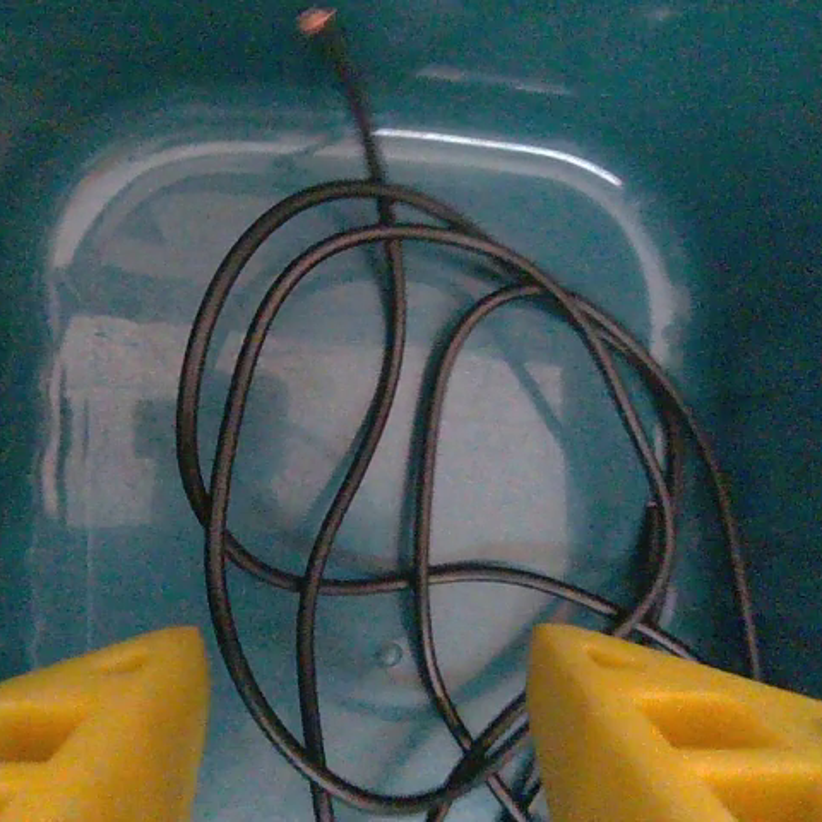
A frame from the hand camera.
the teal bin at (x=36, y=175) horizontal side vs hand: Left.
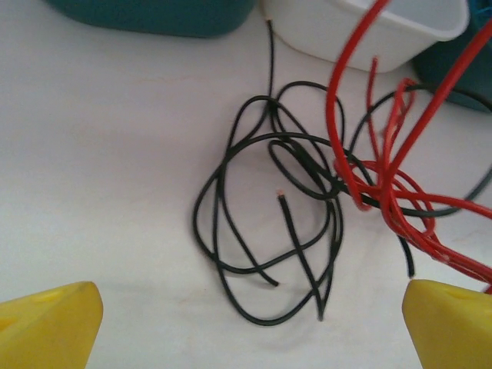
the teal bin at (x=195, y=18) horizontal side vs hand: Left.
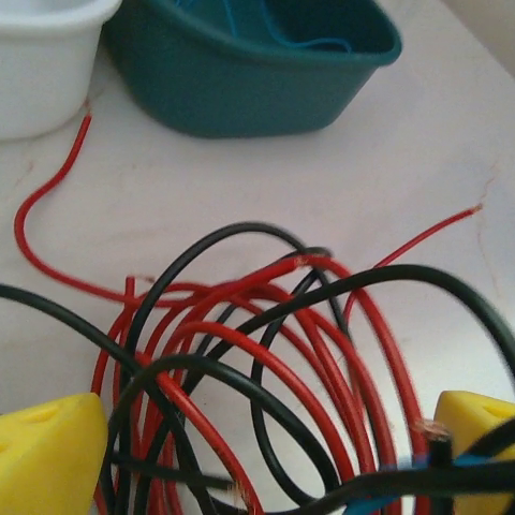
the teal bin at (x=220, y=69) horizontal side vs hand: Left.
